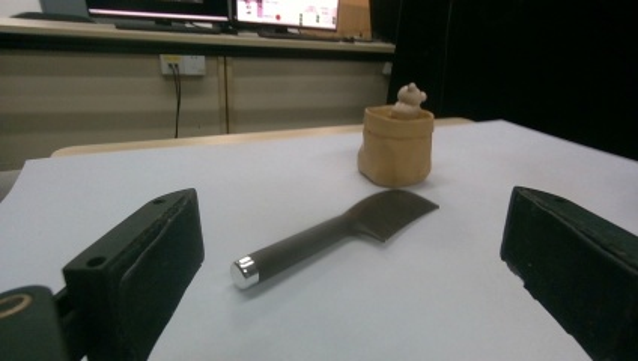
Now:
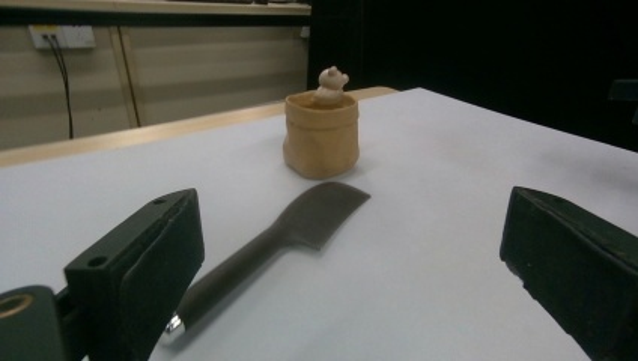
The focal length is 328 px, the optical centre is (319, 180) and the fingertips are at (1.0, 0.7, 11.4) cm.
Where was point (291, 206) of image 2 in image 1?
[360, 203]
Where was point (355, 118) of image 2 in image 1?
[430, 131]
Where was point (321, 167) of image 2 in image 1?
[392, 175]
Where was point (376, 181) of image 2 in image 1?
[446, 195]
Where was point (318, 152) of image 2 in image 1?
[390, 160]
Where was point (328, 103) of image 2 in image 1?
[405, 117]
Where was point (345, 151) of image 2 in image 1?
[417, 162]
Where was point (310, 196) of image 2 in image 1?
[379, 197]
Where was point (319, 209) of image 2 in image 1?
[387, 209]
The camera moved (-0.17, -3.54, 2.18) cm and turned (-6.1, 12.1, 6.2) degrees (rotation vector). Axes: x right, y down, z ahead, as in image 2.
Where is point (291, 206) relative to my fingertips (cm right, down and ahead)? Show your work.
Same point in image 1: (360, 203)
Lens distortion: small
With the camera's turn undone = (360, 203) rotated by (6.1, -12.1, -6.2) degrees = (291, 167)
Shift in y = 167 - 206 = -39 px
Pixels from centre = 167 - 180 = -13 px
Depth = (focal length * move down - pixels from centre * move ahead) / shift = (328 * (-3.54) - (-13) * 2.18) / (-39) = (-1161.12 - (-28.34)) / (-39) = -1132.78 / (-39) = 29.0 cm
Right of the camera = (x - centre x) * depth / focal length = (291 - 319) * 29.0 / 328 = -2.5 cm
Down from the camera = (y - centre y) * depth / focal length = (206 - 180) * 29.0 / 328 = 2.3 cm
From the fingertips = (right, down, depth) - fingertips = (-2.5, 2.3, 29.0) - (1.0, 0.7, 11.4) = (-3.5, 1.6, 17.6) cm
If I closed now, would that point be between the fingertips? no
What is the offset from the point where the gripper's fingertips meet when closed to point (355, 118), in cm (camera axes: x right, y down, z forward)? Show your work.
Same point in image 1: (430, 131)
Lens distortion: small
With the camera's turn undone = (430, 131) rotated by (6.1, -12.1, -6.2) degrees = (351, 90)
Shift in y = 90 - 118 = -28 px
Pixels from centre = 90 - 180 = -90 px
Depth = (focal length * move down - pixels from centre * move ahead) / shift = (328 * (-3.54) - (-90) * 2.18) / (-28) = (-1161.12 - (-196.2)) / (-28) = -964.92 / (-28) = 34.5 cm
Right of the camera = (x - centre x) * depth / focal length = (355 - 319) * 34.5 / 328 = 3.8 cm
Down from the camera = (y - centre y) * depth / focal length = (118 - 180) * 34.5 / 328 = -6.5 cm
From the fingertips = (right, down, depth) - fingertips = (3.8, -6.5, 34.5) - (1.0, 0.7, 11.4) = (2.8, -7.2, 23.1) cm
If I closed now, would that point be between the fingertips? no
